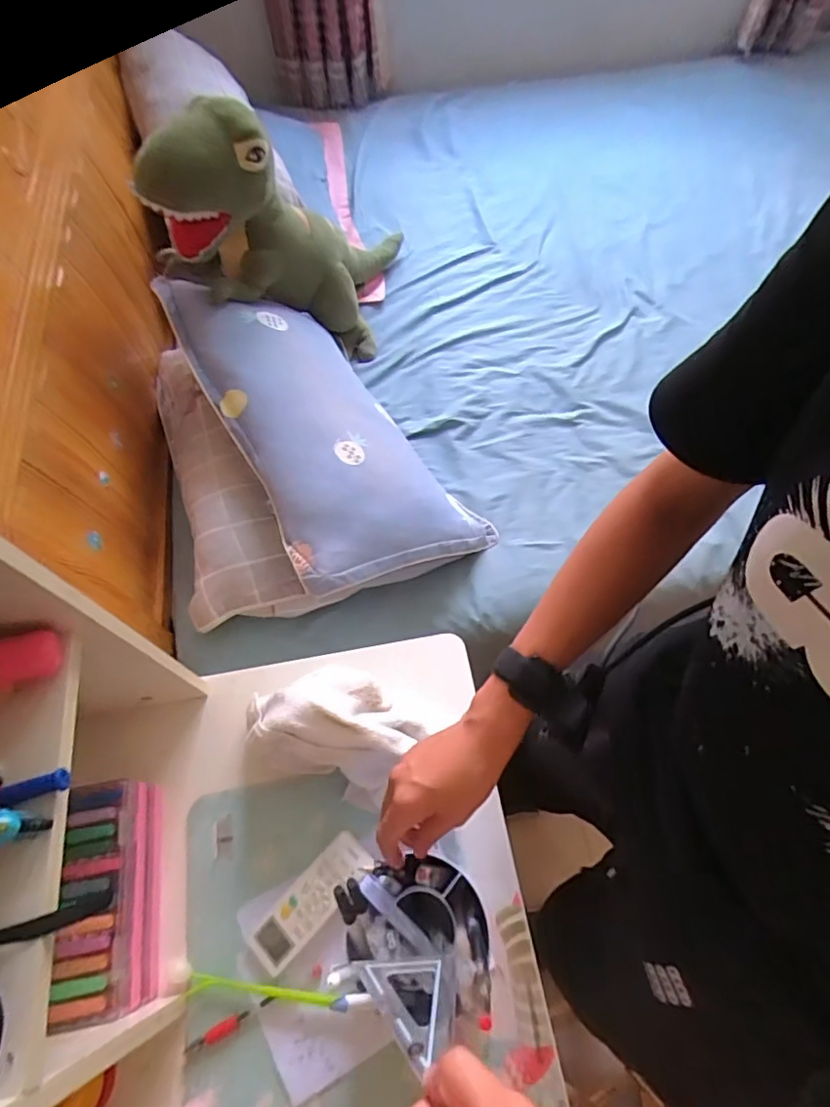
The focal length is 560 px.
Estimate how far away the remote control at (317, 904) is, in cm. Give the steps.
Edge pixels: (362, 846), (257, 961)
Real span parallel to the image plane ~ 15.1 cm
Span in the image = sqrt((362 - 257)**2 + (961 - 846)**2) = 156 px
Distance from the camera = focal length * real span / span in the image = 560 * 15.1 / 156 = 54.2 cm
